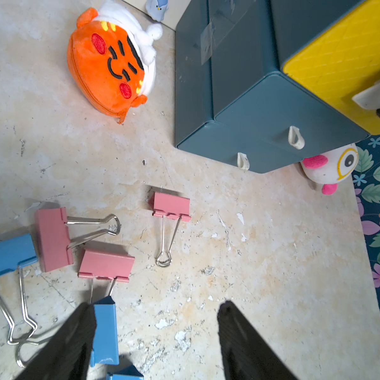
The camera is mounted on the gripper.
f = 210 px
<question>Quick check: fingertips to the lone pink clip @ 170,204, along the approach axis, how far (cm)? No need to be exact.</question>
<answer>Roughly 16 centimetres.</answer>
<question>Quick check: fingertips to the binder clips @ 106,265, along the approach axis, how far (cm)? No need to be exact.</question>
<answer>Roughly 9 centimetres.</answer>
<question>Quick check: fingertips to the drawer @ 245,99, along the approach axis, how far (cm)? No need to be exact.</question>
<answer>Roughly 15 centimetres.</answer>
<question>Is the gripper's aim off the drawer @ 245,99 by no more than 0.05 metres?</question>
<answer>Nope.</answer>
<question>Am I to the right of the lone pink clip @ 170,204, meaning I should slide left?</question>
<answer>Nope.</answer>
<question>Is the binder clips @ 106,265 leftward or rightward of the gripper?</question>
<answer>Left.</answer>
